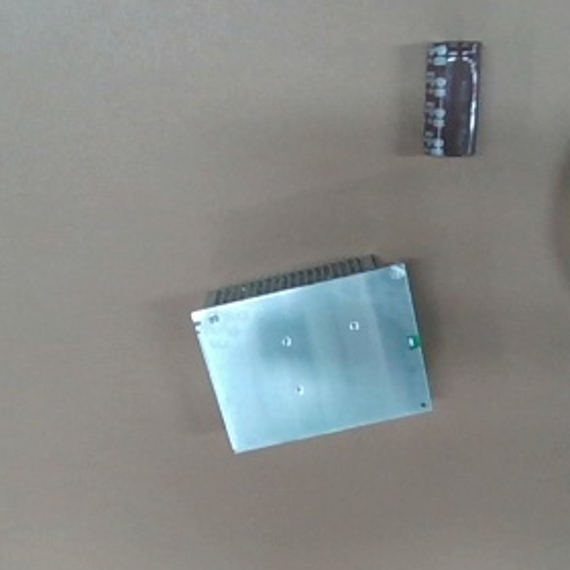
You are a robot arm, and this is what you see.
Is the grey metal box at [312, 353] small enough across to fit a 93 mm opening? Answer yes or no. no
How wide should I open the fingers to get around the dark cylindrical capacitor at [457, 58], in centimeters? 2.8 cm
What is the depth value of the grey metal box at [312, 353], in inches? 19.0 in
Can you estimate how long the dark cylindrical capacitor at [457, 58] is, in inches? 2.4 in
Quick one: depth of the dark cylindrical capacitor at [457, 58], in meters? 0.434 m
